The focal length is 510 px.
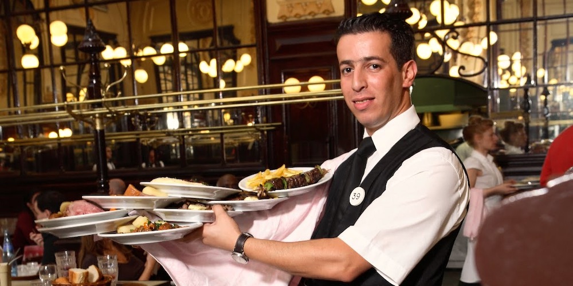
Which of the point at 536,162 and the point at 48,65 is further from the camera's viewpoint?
the point at 48,65

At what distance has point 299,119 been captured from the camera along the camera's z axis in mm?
5309

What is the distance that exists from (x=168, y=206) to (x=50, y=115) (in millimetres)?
1535

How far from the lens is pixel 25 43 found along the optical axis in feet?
20.3

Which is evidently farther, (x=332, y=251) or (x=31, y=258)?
(x=31, y=258)

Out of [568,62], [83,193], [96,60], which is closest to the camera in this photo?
[96,60]

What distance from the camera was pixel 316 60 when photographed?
17.2ft

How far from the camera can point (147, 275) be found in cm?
335

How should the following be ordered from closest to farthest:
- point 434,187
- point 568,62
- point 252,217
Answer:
point 434,187, point 252,217, point 568,62

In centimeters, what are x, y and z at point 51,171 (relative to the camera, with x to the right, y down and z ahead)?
(-286, 35, 617)

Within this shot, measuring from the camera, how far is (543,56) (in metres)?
4.75

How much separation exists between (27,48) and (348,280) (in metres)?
6.10

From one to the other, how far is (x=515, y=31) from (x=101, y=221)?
4508 mm

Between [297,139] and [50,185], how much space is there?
10.2 ft

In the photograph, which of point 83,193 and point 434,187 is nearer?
point 434,187

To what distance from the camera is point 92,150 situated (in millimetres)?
5965

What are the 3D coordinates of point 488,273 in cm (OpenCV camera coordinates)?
(11, 7, 29)

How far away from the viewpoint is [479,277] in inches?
11.6

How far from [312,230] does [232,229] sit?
1.16 feet

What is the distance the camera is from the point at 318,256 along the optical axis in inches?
49.9

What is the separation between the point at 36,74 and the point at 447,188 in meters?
6.04

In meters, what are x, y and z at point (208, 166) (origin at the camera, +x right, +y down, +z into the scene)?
(-0.84, 0.26, 5.53)

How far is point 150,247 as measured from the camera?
1488 millimetres
